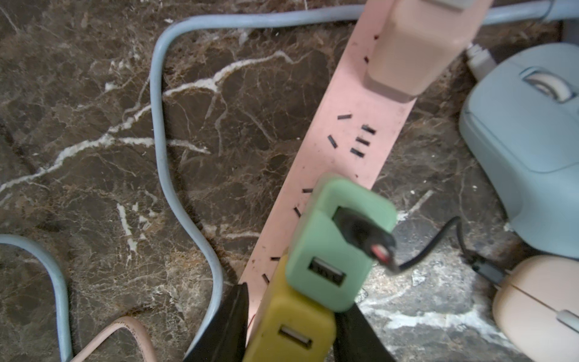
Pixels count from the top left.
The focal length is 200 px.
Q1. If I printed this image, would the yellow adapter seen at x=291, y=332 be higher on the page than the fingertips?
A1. No.

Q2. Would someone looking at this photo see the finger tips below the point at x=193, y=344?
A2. No.

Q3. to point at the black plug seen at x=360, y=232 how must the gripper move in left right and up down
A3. Just 2.0 centimeters to the right and 5.1 centimeters up.

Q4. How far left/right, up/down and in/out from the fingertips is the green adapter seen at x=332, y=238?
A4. 1.5 centimeters to the right, 4.3 centimeters up and 1.1 centimeters back from the fingertips.

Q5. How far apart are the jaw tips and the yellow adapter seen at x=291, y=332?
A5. Approximately 2.7 centimeters.

